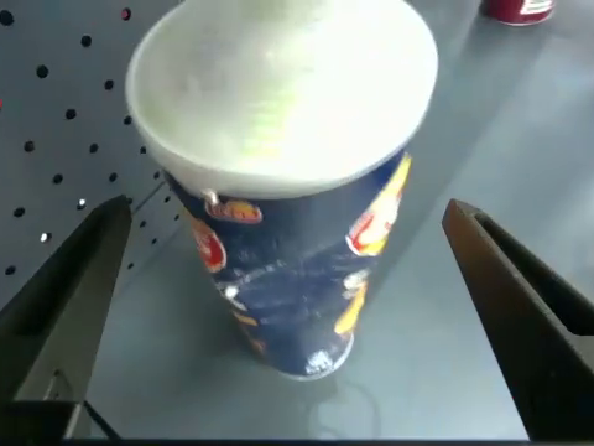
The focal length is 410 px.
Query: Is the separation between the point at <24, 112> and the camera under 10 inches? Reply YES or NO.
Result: YES.
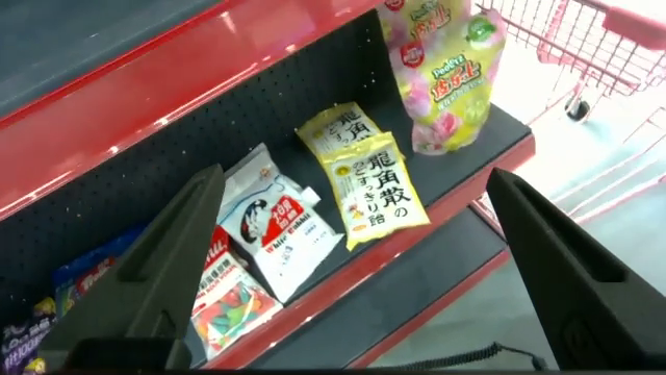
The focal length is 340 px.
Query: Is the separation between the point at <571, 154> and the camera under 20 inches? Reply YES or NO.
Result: NO.
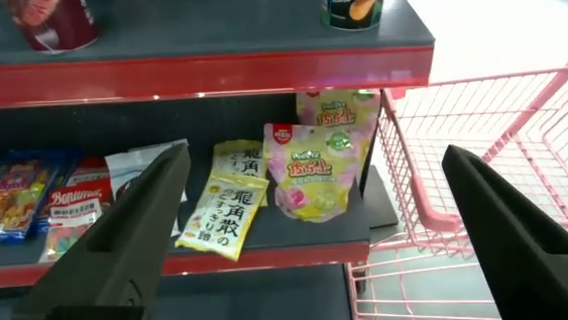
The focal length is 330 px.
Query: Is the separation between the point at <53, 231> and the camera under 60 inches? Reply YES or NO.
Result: YES.
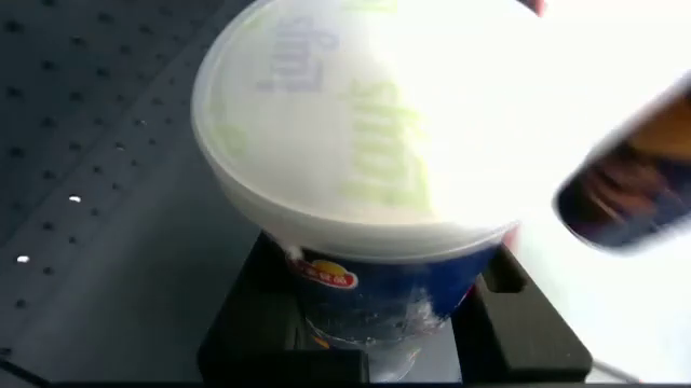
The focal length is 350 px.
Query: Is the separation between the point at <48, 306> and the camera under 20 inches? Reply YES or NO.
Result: YES.
